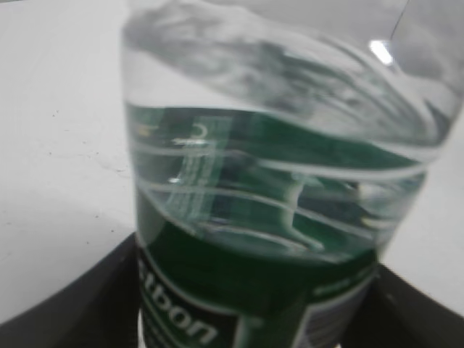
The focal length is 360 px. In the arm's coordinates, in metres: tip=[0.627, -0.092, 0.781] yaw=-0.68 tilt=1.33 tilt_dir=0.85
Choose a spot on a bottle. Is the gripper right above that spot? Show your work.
Bottle: pixel (276, 139)
Spot straight below the gripper: (224, 314)
Error right in the image ~ 0.033 m
Error up in the image ~ 0.135 m
Image right, in the arm's axes = (cos(yaw), sin(yaw)) = (cos(-0.68), sin(-0.68)) = (0.778, -0.629)
Image up, in the arm's axes = (-sin(yaw), cos(yaw)) = (0.629, 0.778)
Move = error right * image right + error up * image up = 0.033 * (0.778, -0.629) + 0.135 * (0.629, 0.778) = (0.111, 0.084) m
New position = tip + move = (0.627, -0.092) + (0.111, 0.084) = (0.738, -0.008) m
Distance to move = sqrt(0.111**2 + 0.084**2) = 0.139 m
Lined up (within 0.02 m)? 0.139 >= 0.02, so no
